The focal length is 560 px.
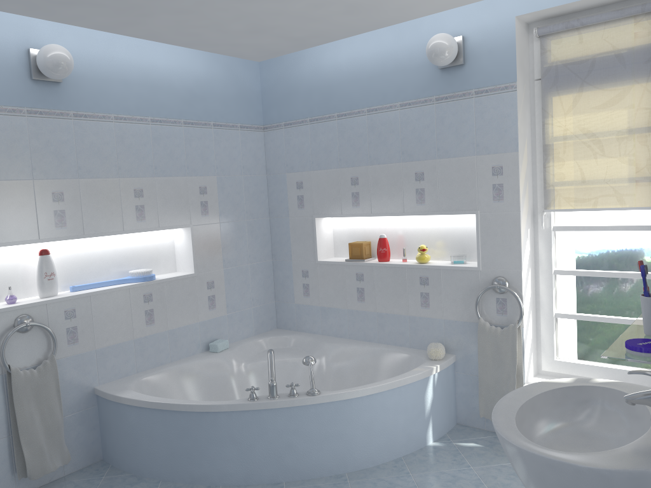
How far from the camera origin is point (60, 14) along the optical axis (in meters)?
2.61

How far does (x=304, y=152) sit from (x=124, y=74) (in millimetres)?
1327

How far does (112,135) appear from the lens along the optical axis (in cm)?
338

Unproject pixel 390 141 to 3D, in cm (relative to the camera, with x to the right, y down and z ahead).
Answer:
(42, -67, 366)

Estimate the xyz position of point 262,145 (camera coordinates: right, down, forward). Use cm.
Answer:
(-49, -76, 435)

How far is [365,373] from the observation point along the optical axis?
3785 mm

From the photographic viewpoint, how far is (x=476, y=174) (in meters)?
3.31

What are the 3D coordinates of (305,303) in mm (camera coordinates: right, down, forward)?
(-152, 451, 4279)

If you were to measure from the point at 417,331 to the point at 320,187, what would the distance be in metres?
1.23

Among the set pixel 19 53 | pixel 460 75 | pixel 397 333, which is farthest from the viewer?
pixel 397 333

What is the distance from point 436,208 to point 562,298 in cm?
90

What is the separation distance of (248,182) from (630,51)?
2586 millimetres

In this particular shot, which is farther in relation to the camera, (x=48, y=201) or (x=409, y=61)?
(x=409, y=61)

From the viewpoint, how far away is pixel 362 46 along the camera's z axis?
12.2 ft

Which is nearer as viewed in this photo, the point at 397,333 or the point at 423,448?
the point at 423,448

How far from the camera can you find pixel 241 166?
13.7 feet

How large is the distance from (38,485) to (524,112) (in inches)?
134

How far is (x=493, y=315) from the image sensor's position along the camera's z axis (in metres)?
3.34

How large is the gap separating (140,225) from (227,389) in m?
1.22

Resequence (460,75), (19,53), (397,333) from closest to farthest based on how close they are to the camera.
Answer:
(19,53) < (460,75) < (397,333)

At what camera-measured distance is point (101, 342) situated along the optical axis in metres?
3.34

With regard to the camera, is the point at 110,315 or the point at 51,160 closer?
the point at 51,160

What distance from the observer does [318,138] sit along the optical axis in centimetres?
403
